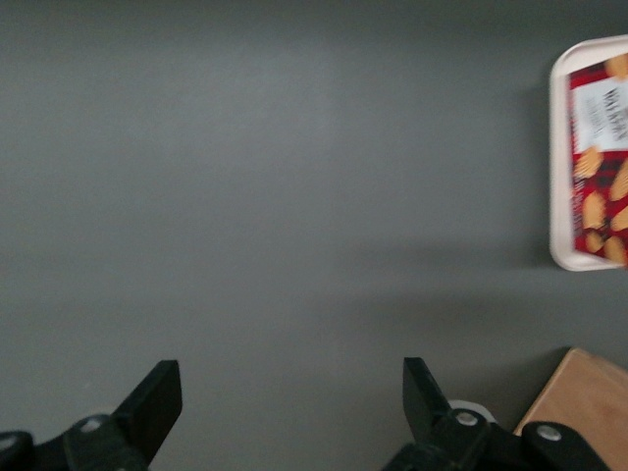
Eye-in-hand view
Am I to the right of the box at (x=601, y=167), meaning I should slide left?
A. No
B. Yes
A. No
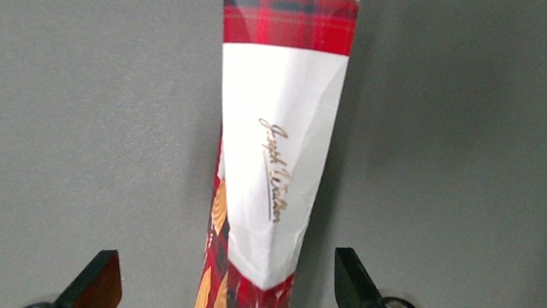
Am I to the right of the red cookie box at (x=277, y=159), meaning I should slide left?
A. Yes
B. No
B. No
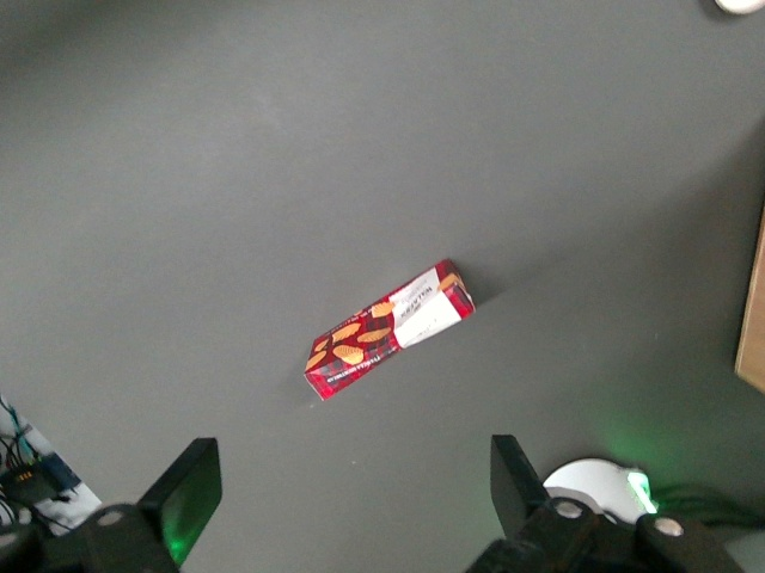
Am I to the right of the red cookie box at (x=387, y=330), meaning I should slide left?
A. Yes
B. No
B. No
